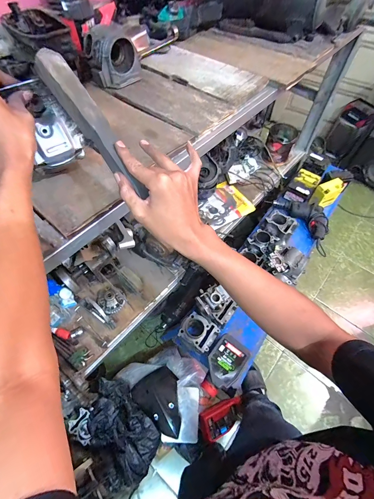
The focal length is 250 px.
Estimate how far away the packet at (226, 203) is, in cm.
122.7
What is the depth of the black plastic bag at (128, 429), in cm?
99.8
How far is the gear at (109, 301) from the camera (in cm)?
93.4
